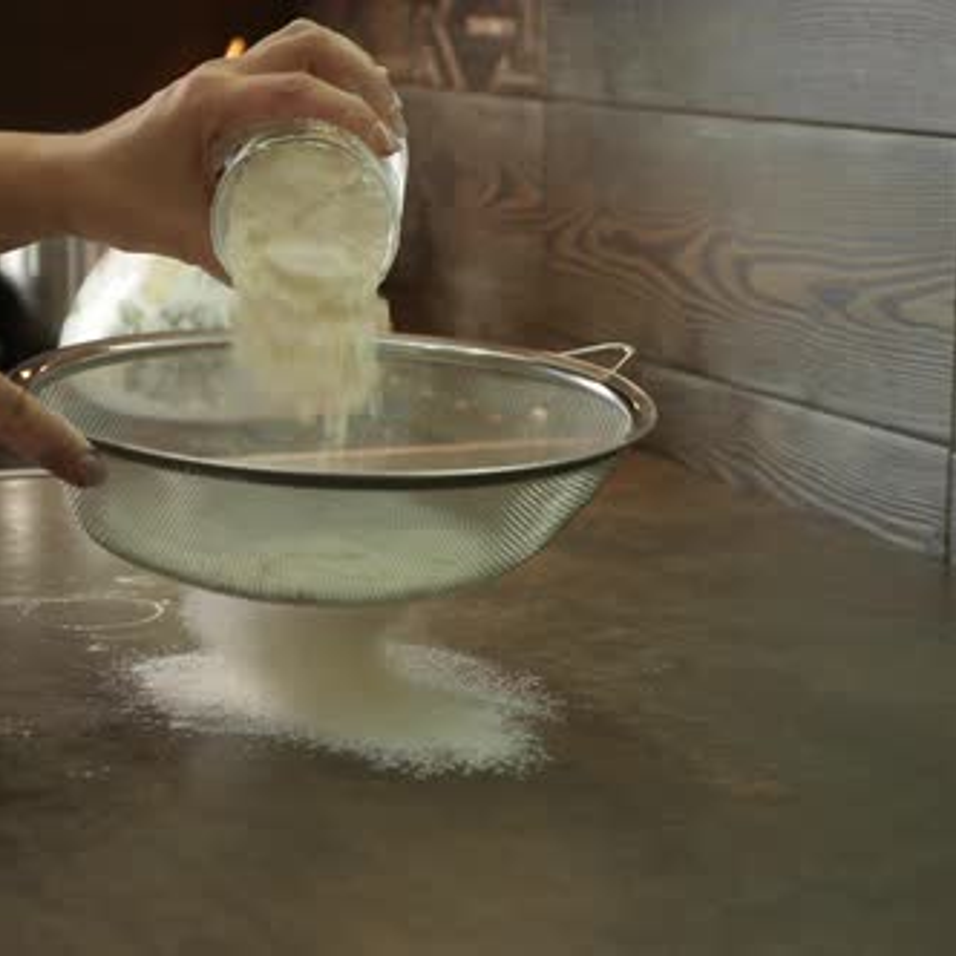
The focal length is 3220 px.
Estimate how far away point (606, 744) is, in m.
1.111
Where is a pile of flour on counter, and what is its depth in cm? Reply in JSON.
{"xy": [344, 689], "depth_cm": 116.9}
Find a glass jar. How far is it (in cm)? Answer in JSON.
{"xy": [309, 200], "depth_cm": 121.8}
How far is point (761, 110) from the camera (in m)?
1.438
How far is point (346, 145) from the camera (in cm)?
121.2
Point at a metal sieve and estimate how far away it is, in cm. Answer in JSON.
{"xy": [349, 496], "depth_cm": 112.2}
